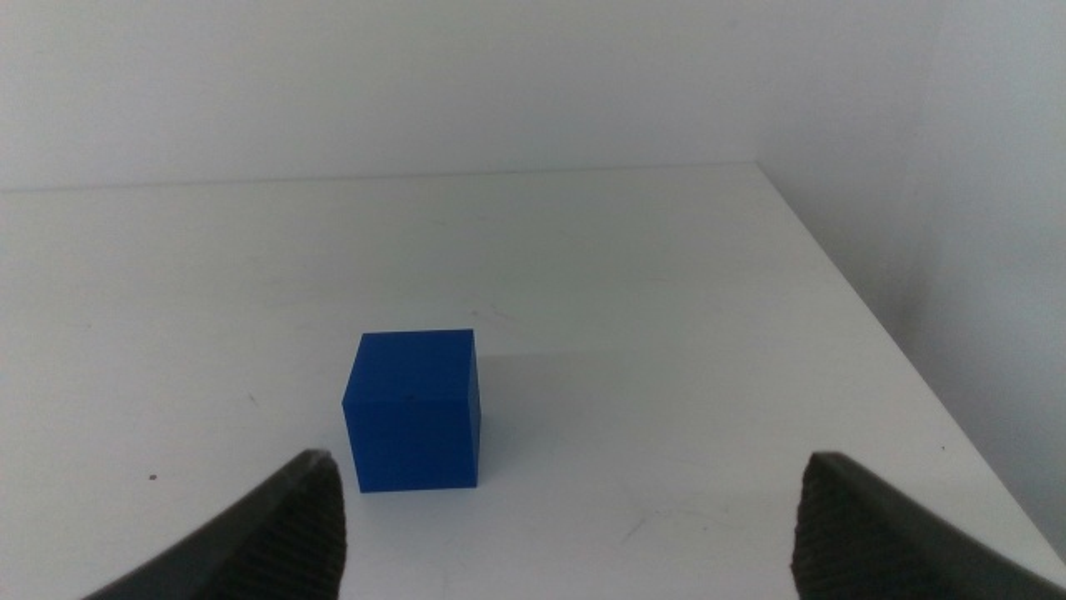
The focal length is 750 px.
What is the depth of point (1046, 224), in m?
0.479
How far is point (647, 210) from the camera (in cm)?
56.2
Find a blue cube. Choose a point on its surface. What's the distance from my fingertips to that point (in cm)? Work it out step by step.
Where the fingertips would meet: pixel (568, 507), depth ≈ 11.9 cm
Blue cube: pixel (412, 405), depth ≈ 29.6 cm
Ahead = object depth − fingertip depth = 29.6 − 11.9 = 17.7 cm
Right of the fingertips ≈ -5.1 cm
Down from the fingertips ≈ 0.8 cm
Straight-line distance = √(ahead² + right² + down²) = √(17.7² + (-5.1)² + 0.8²) = 18.4 cm
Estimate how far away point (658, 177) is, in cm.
61.7
